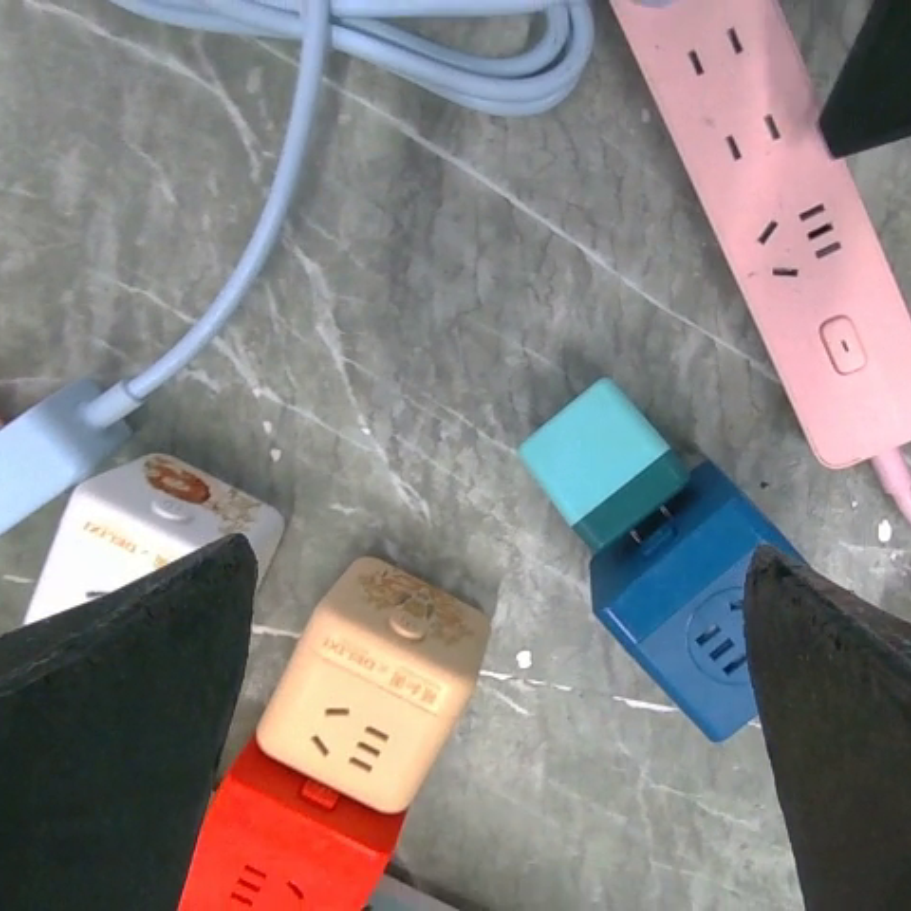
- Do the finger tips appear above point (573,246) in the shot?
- No.
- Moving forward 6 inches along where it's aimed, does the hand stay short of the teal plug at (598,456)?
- No.
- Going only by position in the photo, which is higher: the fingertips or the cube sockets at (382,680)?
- The fingertips.
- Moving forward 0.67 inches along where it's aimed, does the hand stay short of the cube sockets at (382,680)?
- Yes.
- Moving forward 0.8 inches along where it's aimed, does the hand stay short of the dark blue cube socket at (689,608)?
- Yes.
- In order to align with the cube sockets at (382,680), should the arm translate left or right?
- Left.
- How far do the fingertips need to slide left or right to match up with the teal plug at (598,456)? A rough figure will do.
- Right by 3 centimeters.
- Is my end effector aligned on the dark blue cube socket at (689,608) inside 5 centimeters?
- No.
